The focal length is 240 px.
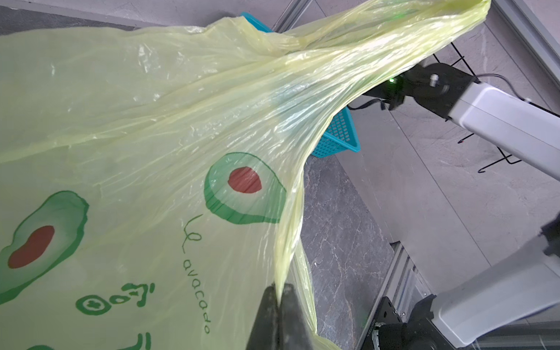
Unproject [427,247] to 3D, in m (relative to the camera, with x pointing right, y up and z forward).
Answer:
(0.430, -0.196, 0.719)

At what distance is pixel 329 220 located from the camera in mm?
586

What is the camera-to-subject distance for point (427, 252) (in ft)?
2.369

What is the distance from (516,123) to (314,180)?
15.24 inches

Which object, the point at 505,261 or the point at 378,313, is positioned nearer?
the point at 505,261

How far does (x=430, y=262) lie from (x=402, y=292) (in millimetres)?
152

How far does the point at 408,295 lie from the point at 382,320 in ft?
0.588

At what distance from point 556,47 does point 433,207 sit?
0.397m

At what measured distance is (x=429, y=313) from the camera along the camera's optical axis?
16.32 inches

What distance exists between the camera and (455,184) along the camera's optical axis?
0.634 metres

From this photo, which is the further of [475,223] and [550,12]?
[475,223]

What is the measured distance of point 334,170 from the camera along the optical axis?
2.304 feet

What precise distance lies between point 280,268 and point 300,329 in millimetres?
20

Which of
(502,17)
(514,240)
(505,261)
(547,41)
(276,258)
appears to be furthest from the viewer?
(514,240)

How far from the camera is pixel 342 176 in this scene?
715 mm

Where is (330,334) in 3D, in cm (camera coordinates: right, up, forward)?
(9.0, -26.5, 44.4)

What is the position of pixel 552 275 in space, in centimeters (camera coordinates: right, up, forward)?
(32.8, -11.3, 29.7)

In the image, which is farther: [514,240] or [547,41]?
[514,240]

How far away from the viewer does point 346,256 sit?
56.7cm

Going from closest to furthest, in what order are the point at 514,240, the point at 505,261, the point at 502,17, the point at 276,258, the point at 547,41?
the point at 276,258 → the point at 505,261 → the point at 547,41 → the point at 502,17 → the point at 514,240

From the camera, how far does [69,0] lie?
0.395 m

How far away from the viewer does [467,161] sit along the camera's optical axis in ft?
1.984

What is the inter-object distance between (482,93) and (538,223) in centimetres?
46.8
